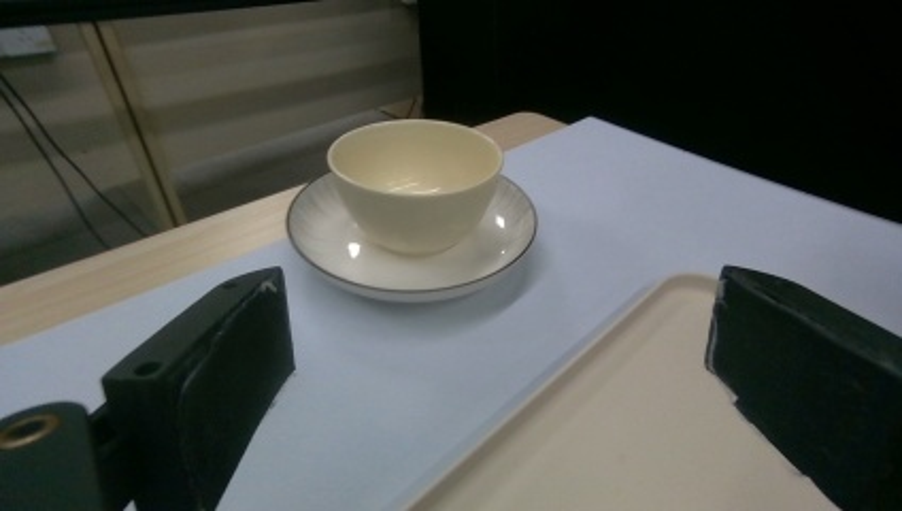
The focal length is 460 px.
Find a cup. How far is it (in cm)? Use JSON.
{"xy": [415, 167], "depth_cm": 37.3}
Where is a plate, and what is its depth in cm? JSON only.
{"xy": [379, 273], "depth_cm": 32.1}
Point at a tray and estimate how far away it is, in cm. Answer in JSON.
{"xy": [630, 437], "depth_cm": 23.3}
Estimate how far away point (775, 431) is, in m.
0.077
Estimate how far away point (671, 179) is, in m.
0.459
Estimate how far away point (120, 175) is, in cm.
124.0
